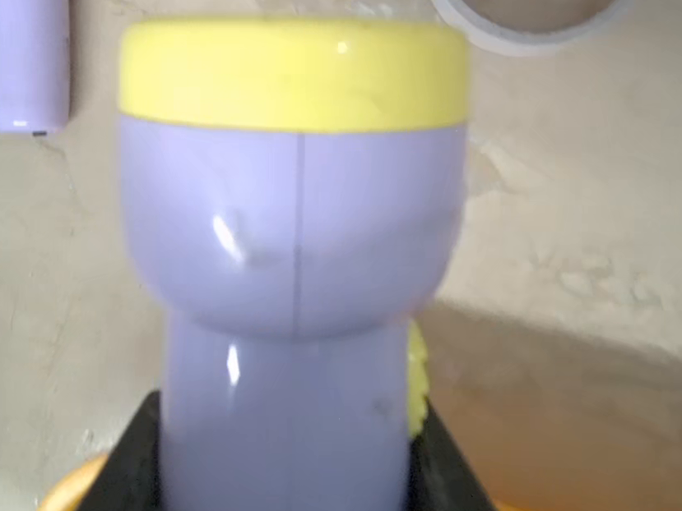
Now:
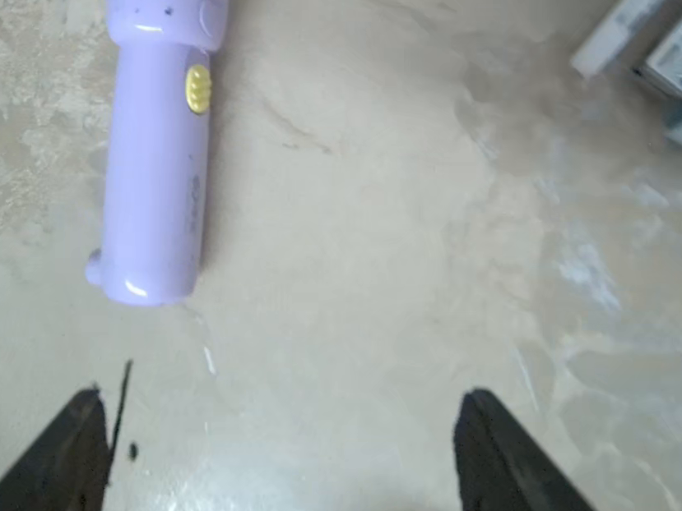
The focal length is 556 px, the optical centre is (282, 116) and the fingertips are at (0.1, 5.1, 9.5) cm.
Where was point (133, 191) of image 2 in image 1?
[12, 47]
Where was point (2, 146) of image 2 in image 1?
out of view
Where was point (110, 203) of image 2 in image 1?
out of view
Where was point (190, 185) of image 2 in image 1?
[58, 41]
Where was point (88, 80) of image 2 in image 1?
out of view
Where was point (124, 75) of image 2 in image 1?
out of view
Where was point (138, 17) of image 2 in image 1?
out of view
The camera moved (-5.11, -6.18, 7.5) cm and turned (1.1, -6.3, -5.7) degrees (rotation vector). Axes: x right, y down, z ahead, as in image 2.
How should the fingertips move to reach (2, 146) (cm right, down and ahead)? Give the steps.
Match in image 1: out of view, so can't triangulate
Estimated depth ≈ 25.7 cm
Right of the camera = (x - centre x) × depth / focal length = (2 - 282) × 25.7 / 556 = -12.9 cm
Down from the camera = (y - centre y) × depth / focal length = (146 - 116) × 25.7 / 556 = 1.4 cm
Offset = (right, down, depth) - fingertips = (-12.9, 1.4, 25.7) - (0.1, 5.1, 9.5) = (-13.0, -3.7, 16.2) cm
Between the fingers? no
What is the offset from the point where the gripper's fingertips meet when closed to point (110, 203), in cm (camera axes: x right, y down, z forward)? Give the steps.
Match in image 1: out of view, so can't triangulate
Estimated depth ≈ 20.4 cm
Right of the camera ≈ -6.3 cm
Down from the camera ≈ 3.0 cm
Offset = (right, down, depth) - fingertips = (-6.3, 3.0, 20.4) - (0.1, 5.1, 9.5) = (-6.4, -2.1, 10.9) cm
Between the fingers? no
